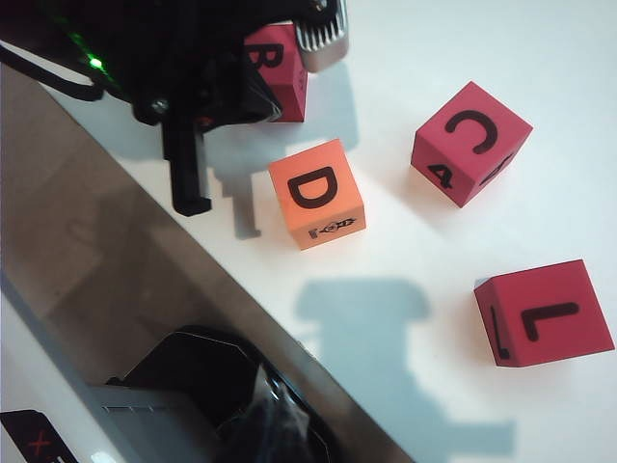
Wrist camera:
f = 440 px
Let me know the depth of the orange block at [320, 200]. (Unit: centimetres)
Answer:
about 27.8 cm
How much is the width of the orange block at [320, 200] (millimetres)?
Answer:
about 49 mm
